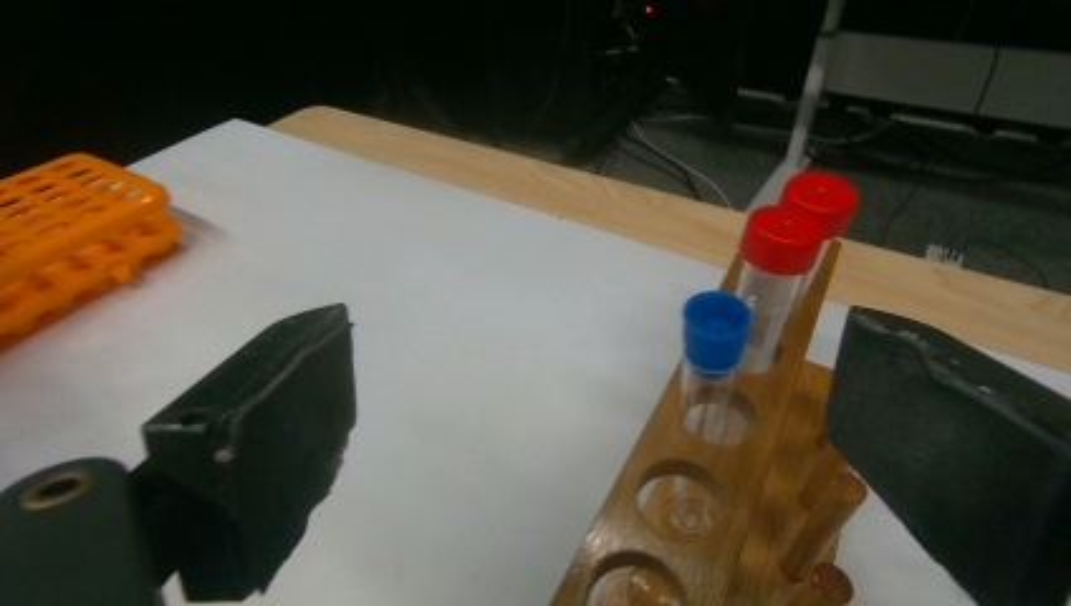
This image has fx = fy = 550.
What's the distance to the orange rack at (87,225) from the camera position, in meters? Roughly 0.339 meters.
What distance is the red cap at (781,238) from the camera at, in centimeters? Maybe 14.7 centimeters.
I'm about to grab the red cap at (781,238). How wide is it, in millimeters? 20 millimeters
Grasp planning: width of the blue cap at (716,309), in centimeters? Around 1.4 centimeters across.
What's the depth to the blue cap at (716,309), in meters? I'd say 0.138 meters.
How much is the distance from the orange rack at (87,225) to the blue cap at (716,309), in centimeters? Estimated: 38.4 centimeters.
